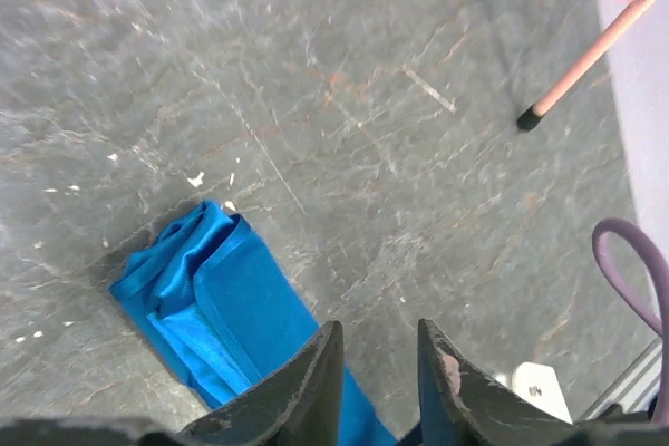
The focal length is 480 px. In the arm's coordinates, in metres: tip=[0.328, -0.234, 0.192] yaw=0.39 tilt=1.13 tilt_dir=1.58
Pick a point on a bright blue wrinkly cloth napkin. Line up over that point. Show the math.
Bright blue wrinkly cloth napkin: pixel (211, 301)
Spot straight below the gripper: (211, 327)
Error right in the image ≈ -0.002 m
Error up in the image ≈ 0.015 m
Image right, in the arm's axes = (cos(yaw), sin(yaw)) = (cos(0.39), sin(0.39)) = (0.925, 0.380)
Image up, in the arm's axes = (-sin(yaw), cos(yaw)) = (-0.380, 0.925)
Move = error right × image right + error up × image up = -0.002 × (0.925, 0.380) + 0.015 × (-0.380, 0.925) = (-0.008, 0.013) m
Target = tip + move = (0.328, -0.234) + (-0.008, 0.013) = (0.320, -0.221) m
Distance to move = √((-0.008)² + 0.013²) = 0.015 m
Already lined up (within 0.02 m)? 0.015 < 0.02, so yes
